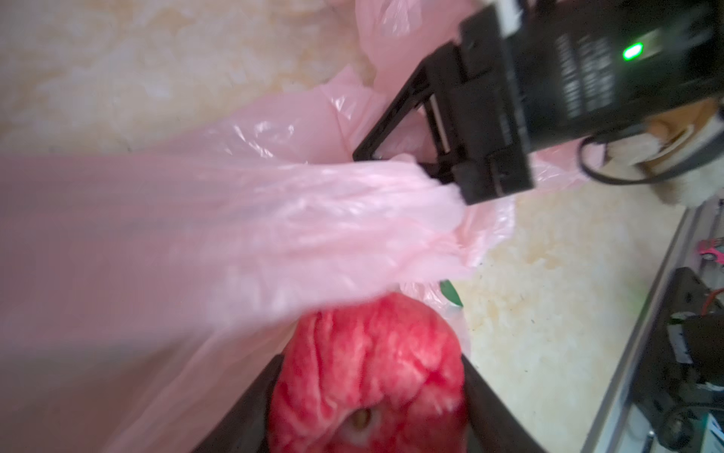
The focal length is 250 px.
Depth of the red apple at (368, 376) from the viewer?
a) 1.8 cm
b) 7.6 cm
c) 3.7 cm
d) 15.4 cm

b)

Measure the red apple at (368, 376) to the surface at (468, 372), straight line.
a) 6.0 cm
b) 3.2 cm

b)

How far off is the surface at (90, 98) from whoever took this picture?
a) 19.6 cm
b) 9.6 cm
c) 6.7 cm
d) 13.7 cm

a)

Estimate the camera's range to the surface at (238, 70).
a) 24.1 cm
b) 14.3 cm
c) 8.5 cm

a)

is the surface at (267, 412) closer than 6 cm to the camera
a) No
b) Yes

a)

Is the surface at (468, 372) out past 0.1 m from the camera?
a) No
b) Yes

a)

